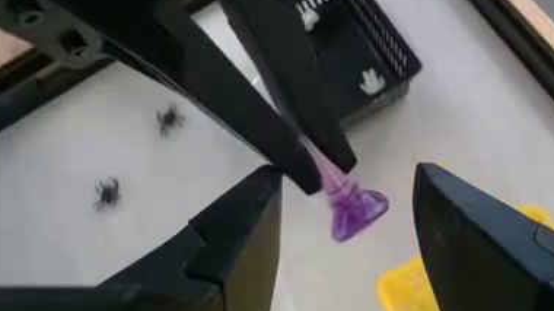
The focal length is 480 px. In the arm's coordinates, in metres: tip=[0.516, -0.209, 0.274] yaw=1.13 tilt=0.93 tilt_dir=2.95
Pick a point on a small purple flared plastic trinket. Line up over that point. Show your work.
Small purple flared plastic trinket: at (356, 209)
Spot straight below the gripper: (359, 191)
Offset right in the image ~ 0.002 m
Offset up in the image ~ -0.008 m
Image right, in the arm's axes = (cos(yaw), sin(yaw)) = (cos(1.13), sin(1.13)) = (0.427, 0.904)
Image up, in the arm's axes = (-sin(yaw), cos(yaw)) = (-0.904, 0.427)
Move = offset right * image right + offset up * image up = 0.002 * (0.427, 0.904) + (-0.008) * (-0.904, 0.427) = (0.008, -0.002) m
Goal = tip + move = (0.516, -0.209) + (0.008, -0.002) = (0.524, -0.211) m
Length of the move = sqrt(0.008**2 + (-0.002)**2) = 0.008 m
Already lined up (within 0.02 m)? 0.008 < 0.02, so yes
